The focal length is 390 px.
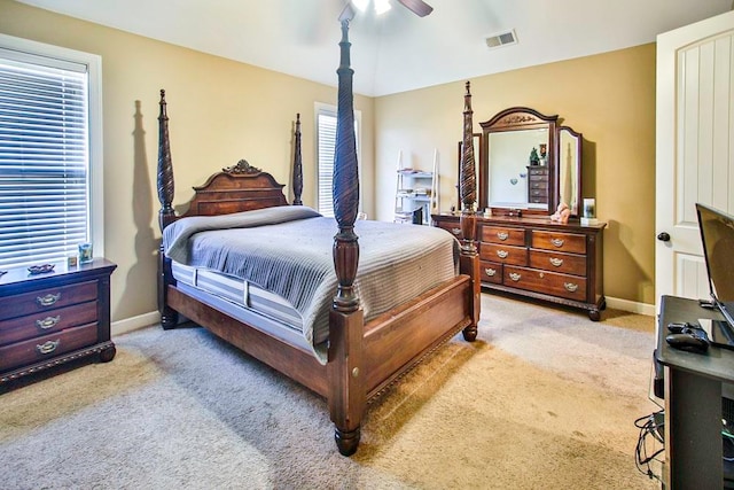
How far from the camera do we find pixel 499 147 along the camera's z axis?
438cm

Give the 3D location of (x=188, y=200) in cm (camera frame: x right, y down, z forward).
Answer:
(-171, -43, 371)

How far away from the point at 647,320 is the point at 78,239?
194 inches

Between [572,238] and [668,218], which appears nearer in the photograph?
[668,218]

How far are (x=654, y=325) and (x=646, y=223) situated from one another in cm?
93

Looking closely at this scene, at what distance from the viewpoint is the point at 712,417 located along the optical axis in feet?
3.45

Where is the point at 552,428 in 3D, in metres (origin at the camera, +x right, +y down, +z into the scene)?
(0.96, 0.96, 2.01)

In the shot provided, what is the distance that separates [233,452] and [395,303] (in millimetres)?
1120

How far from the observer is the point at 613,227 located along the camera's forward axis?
3805 millimetres

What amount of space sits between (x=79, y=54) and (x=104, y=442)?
279 cm

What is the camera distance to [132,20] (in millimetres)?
3115

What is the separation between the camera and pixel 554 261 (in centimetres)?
373

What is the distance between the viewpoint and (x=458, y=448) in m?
1.87

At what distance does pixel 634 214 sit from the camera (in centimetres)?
366

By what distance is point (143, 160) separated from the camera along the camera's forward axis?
11.1ft

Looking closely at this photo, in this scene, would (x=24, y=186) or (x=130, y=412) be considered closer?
(x=130, y=412)

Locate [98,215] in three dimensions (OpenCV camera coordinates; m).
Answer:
(-2.17, -0.24, 3.12)

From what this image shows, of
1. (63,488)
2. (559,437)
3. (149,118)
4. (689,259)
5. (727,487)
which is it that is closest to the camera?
(727,487)

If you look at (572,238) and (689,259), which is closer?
(689,259)

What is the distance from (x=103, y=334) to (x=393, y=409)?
2.14 meters

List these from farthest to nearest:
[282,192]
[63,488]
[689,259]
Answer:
1. [282,192]
2. [689,259]
3. [63,488]

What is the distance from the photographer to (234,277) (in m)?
2.58

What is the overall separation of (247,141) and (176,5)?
4.39 ft
